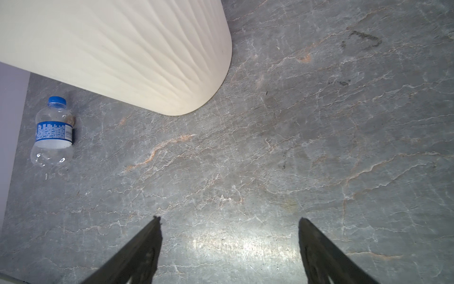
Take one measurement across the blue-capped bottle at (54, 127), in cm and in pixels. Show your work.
Real size ≈ 16.1 cm
Endpoints: (50, 166), (59, 96)
Size in pixels = sqrt((59 - 50)^2 + (166 - 96)^2) = 71 px
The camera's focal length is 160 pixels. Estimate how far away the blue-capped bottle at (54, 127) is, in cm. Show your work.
Distance = focal length * real size / size in pixels = 160 * 16.1 / 71 = 36.3 cm
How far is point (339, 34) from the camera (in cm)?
24.3
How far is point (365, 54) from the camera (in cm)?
22.9
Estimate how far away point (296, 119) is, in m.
0.24
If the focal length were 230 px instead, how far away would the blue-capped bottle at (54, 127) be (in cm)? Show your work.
Distance = focal length * real size / size in pixels = 230 * 16.1 / 71 = 52.2 cm
